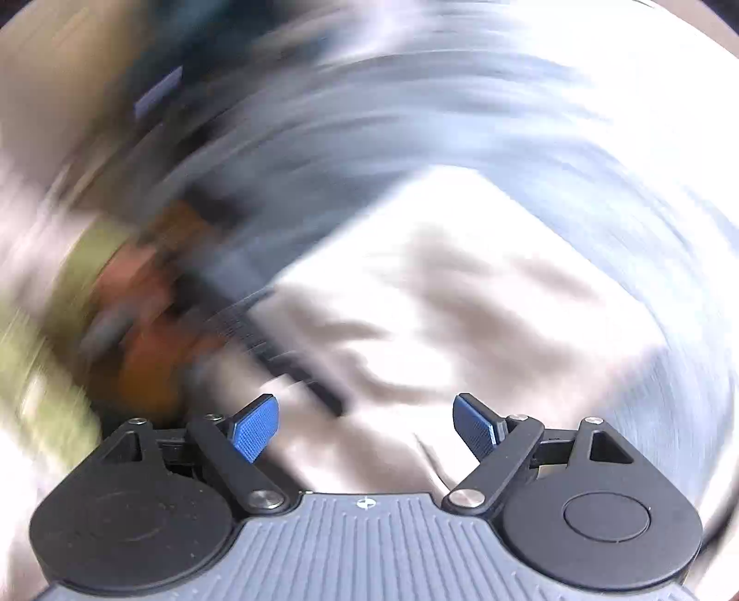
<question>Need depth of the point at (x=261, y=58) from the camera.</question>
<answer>630mm</answer>
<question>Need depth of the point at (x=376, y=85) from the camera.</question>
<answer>471mm</answer>
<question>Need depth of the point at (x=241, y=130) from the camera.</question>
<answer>514mm</answer>
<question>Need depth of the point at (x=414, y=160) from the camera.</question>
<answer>385mm</answer>
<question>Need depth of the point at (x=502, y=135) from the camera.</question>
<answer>368mm</answer>
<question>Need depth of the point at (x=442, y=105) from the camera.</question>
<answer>415mm</answer>
